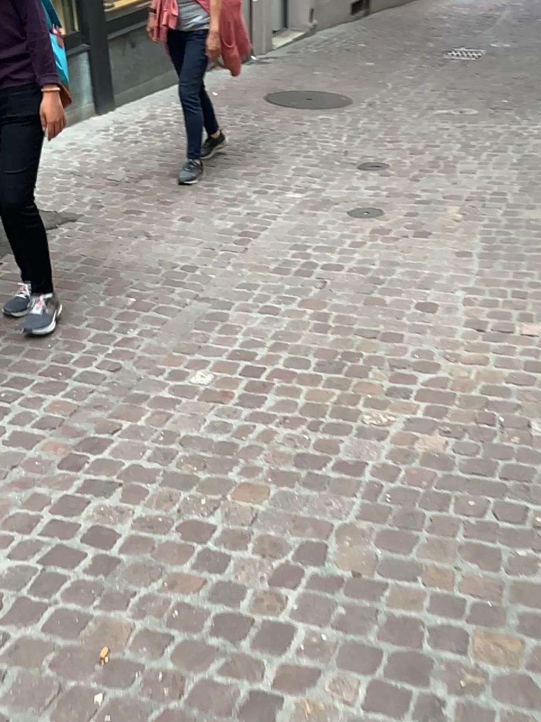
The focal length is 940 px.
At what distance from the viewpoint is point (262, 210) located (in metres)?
5.00

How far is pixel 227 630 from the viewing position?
2.11m

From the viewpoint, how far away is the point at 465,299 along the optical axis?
12.9 ft

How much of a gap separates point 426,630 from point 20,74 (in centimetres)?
234

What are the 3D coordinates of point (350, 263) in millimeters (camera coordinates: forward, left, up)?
(4318, -366, 440)

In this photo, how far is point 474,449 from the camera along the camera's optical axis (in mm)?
2830

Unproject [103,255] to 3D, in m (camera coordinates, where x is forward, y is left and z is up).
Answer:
(4.38, 0.77, 0.49)

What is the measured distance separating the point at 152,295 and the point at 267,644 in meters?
2.17

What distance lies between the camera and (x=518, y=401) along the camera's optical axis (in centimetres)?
312

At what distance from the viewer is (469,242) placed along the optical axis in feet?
14.9

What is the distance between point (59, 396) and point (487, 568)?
158 centimetres

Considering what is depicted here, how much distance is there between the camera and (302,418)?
303cm

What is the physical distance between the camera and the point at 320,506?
2.56m

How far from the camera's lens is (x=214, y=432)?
2.95 meters

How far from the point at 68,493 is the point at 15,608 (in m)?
0.50

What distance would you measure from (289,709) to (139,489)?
0.94m

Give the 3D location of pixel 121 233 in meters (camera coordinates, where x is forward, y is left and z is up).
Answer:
(4.65, 0.73, 0.63)
